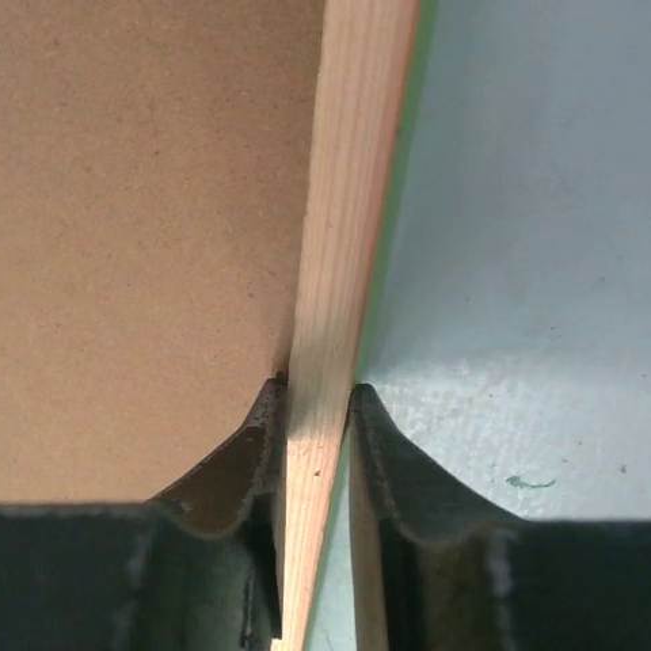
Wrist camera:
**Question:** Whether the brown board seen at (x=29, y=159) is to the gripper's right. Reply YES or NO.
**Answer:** NO

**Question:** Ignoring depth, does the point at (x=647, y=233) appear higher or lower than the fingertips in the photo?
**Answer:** higher

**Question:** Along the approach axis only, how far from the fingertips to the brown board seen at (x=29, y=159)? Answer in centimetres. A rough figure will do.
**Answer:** 4 centimetres

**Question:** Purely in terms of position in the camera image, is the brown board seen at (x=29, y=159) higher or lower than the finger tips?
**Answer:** higher

